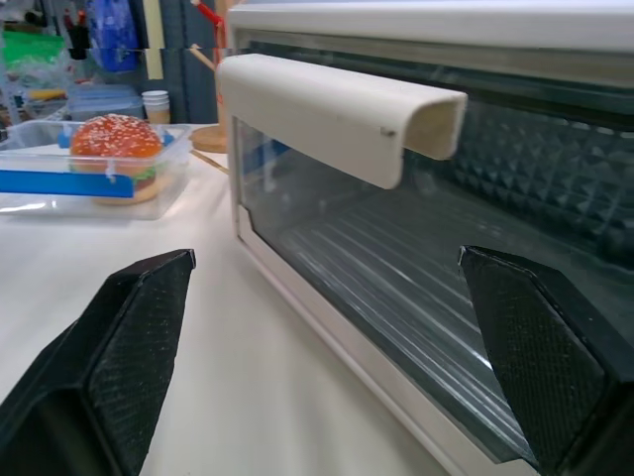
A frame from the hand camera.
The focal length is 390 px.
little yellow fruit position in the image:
no little yellow fruit in view
